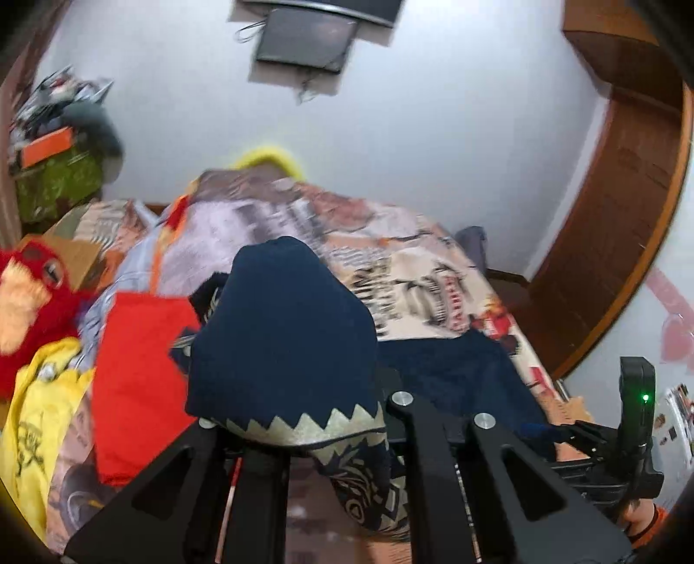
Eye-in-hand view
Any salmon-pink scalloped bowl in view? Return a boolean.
false

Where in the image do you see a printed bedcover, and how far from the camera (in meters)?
390,242, 0.58m

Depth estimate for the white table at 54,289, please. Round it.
no white table visible

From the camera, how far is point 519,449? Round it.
0.05m

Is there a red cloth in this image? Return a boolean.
true

